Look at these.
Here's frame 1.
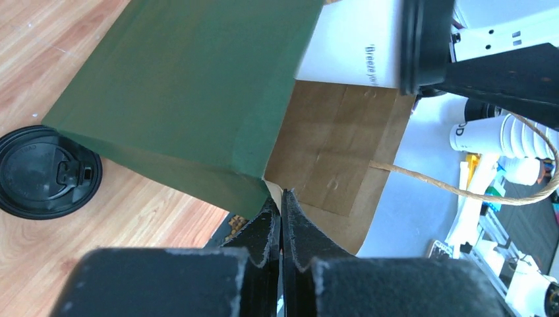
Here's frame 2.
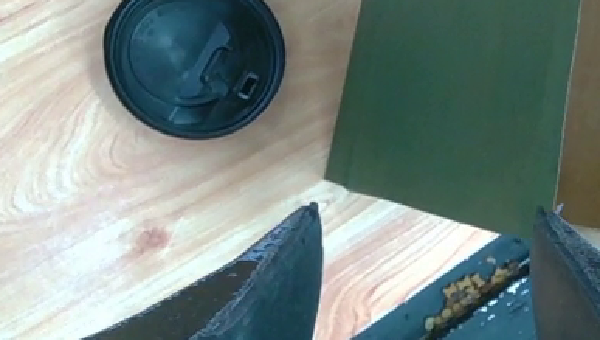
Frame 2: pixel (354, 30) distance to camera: 41 cm
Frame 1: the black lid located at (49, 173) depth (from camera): 28 cm
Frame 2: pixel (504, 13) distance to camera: 19 cm
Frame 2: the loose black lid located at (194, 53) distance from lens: 38 cm
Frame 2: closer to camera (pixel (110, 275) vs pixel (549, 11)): pixel (549, 11)
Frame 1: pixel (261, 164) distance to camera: 12 cm
